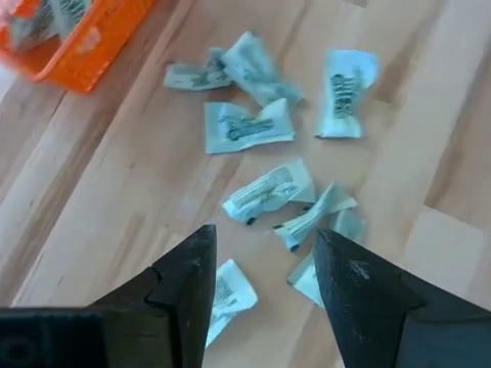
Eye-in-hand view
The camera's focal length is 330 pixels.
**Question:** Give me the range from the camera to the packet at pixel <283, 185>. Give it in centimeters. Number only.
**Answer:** 21.7

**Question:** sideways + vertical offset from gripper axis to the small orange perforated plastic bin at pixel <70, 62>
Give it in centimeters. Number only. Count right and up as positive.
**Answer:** -11.6, 5.8

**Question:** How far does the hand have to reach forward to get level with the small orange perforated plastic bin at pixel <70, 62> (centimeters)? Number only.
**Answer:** 12.1

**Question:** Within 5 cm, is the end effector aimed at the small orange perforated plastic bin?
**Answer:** no

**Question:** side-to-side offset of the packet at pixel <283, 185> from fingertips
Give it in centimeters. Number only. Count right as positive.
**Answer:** 1.8

